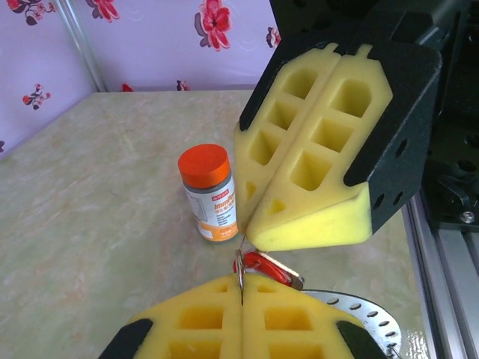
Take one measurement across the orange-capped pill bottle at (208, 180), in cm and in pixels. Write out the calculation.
True span: about 11.3 cm
Edges: (198, 145), (225, 240)
Span in pixels = sqrt((225 - 198)^2 + (240 - 145)^2) = 99 px
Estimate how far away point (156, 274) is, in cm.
32.6
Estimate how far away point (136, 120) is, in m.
0.628
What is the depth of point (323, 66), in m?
0.090
